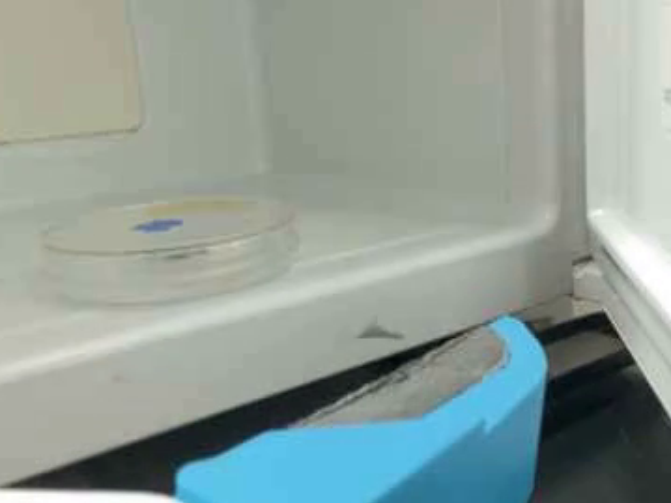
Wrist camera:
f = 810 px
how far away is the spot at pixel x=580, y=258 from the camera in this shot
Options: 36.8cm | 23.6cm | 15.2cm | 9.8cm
36.8cm
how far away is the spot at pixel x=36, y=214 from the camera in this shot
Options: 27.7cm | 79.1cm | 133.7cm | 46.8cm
46.8cm
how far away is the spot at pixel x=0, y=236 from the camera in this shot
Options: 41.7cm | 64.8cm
41.7cm
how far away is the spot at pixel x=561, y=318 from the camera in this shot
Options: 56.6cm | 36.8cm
36.8cm
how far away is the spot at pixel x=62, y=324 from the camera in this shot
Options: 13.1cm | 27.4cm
27.4cm
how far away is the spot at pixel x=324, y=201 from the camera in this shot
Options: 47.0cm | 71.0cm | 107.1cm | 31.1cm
47.0cm
